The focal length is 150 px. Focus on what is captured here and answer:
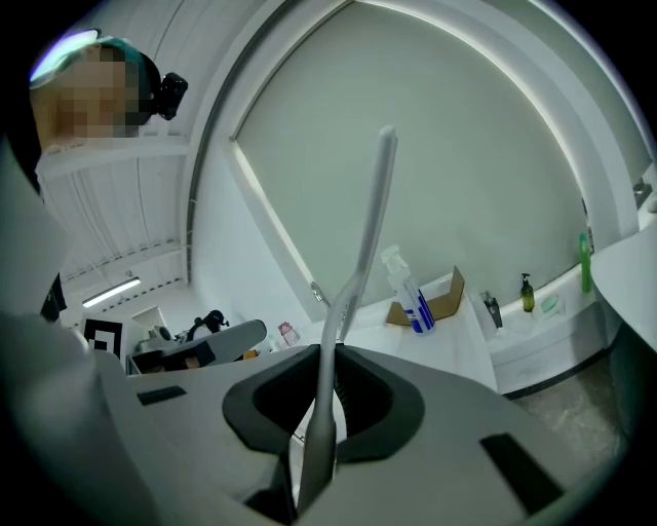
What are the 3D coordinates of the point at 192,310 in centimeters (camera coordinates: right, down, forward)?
(-337.6, 117.0, 301.9)

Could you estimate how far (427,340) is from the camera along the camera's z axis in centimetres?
32.4

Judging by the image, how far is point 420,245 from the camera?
643 mm

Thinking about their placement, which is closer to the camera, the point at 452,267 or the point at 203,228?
the point at 452,267

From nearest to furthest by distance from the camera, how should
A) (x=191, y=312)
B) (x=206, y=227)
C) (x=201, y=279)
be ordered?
1. (x=206, y=227)
2. (x=201, y=279)
3. (x=191, y=312)

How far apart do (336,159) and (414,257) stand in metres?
0.631

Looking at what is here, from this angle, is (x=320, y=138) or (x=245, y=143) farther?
(x=245, y=143)

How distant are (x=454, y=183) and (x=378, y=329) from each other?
25.95 inches

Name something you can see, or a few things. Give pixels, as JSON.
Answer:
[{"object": "handle", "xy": [354, 277]}]

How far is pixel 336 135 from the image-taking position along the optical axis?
2.228 feet

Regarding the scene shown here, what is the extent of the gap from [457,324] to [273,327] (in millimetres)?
1252

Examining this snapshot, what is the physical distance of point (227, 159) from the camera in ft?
3.199

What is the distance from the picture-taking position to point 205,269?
6.389ft

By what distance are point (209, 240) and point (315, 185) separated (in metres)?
1.472

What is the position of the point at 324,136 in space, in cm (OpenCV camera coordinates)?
(-2.3, -69.6, 71.0)

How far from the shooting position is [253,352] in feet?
4.925

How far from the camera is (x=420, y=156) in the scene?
52.9 cm

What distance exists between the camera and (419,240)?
0.641 metres
